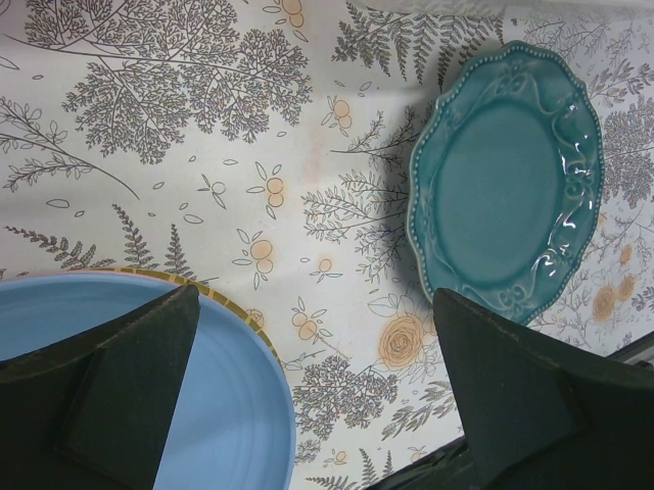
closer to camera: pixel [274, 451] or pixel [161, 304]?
pixel [161, 304]
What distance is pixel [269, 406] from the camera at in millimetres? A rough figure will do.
205
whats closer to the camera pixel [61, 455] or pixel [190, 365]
pixel [61, 455]
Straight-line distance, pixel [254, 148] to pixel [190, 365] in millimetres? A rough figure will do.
116
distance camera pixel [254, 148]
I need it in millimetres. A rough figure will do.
215
